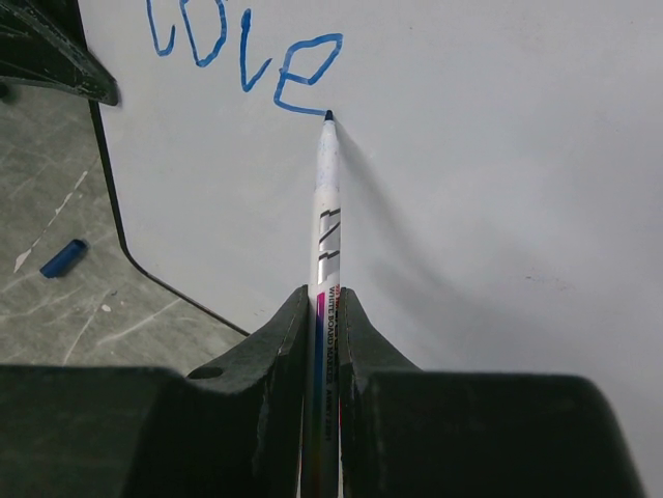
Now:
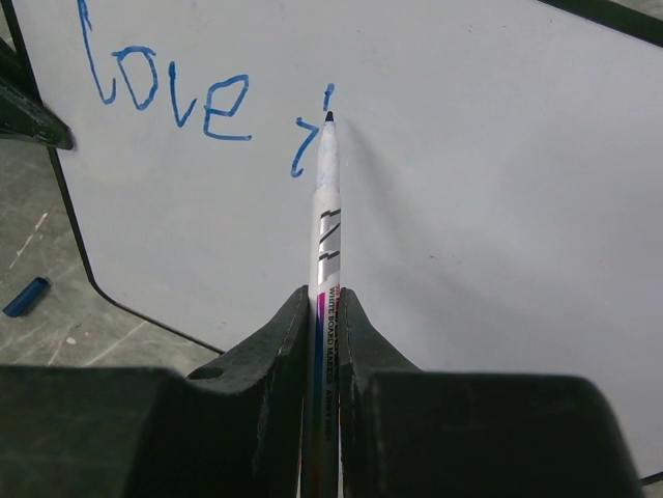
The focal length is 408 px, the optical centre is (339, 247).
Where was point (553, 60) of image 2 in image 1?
out of view
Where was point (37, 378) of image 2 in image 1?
on the gripper
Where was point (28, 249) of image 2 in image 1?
[67, 208]
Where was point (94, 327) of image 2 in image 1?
[130, 297]
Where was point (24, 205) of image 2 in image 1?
[64, 161]
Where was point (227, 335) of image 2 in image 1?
hidden
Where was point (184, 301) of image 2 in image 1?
[226, 288]
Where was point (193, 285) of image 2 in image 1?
[237, 275]
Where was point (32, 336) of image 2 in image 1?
[68, 299]
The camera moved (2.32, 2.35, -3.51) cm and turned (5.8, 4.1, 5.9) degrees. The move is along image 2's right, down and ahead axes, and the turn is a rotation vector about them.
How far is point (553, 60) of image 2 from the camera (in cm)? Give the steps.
Same point in image 1: out of view, so can't triangulate
Depth ≈ 14.0 cm
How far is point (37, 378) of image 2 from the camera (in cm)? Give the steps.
Same point in image 1: it moves with the camera, so can't triangulate
Depth ≈ 3.3 cm
